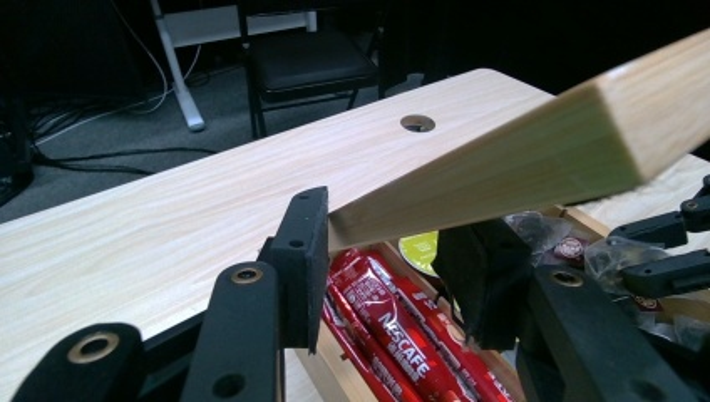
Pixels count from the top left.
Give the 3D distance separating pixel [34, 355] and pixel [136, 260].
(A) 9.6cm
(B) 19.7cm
(A) 9.6cm
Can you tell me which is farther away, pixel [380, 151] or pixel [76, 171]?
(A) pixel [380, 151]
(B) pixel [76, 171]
(B) pixel [76, 171]
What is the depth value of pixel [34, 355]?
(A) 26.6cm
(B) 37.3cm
(A) 26.6cm
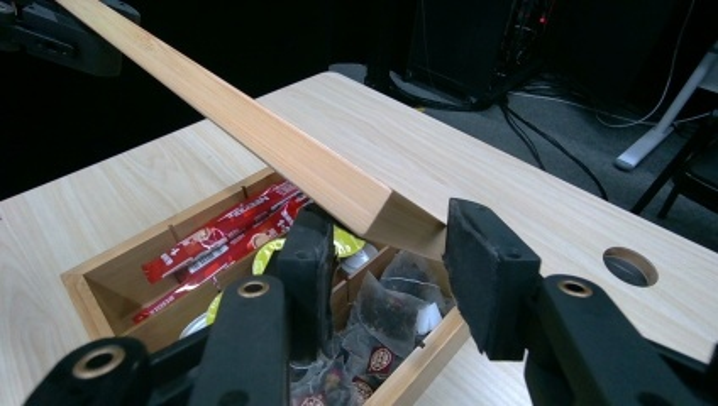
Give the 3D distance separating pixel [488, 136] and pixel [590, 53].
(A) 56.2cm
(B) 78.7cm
(A) 56.2cm
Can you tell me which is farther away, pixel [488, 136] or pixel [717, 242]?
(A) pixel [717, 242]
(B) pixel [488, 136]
(B) pixel [488, 136]
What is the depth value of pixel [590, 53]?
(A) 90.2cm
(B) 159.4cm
(B) 159.4cm
